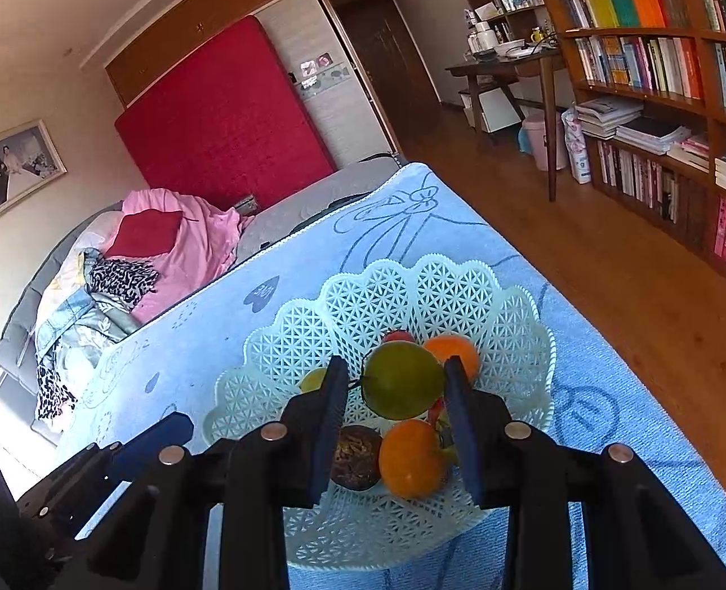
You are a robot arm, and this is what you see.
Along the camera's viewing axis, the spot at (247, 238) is 6.7 ft out.
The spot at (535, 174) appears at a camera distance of 6.1 ft.
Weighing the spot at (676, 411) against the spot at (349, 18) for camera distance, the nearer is the spot at (676, 411).
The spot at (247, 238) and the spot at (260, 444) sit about 6.9 ft from each other.
